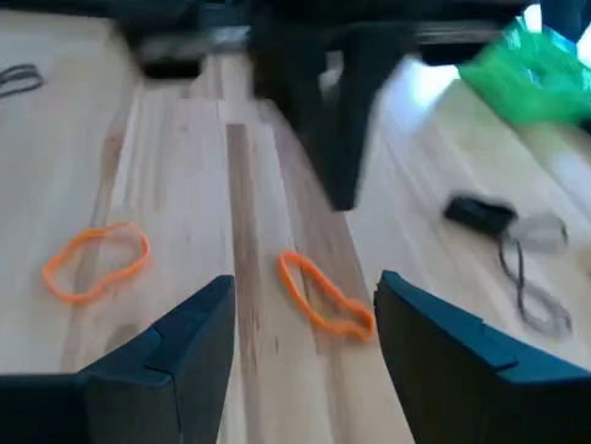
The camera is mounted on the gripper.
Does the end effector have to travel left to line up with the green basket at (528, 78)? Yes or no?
No.
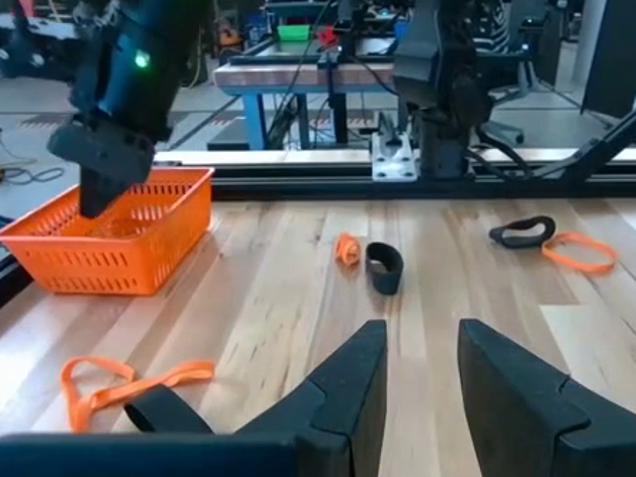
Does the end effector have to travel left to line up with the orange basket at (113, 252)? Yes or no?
Yes.
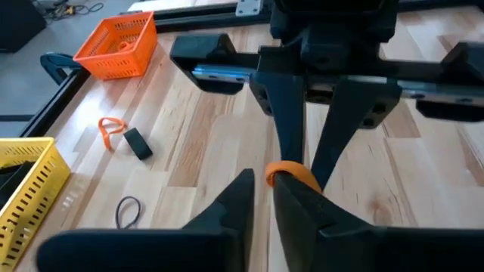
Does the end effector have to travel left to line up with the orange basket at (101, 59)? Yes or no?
Yes.
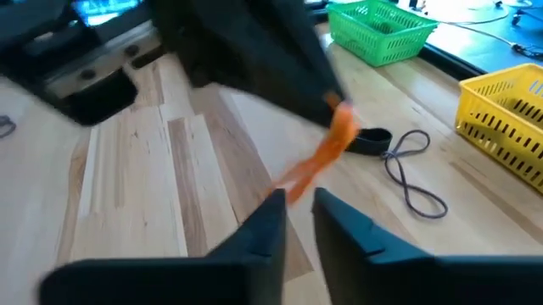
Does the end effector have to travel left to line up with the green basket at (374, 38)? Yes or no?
No.
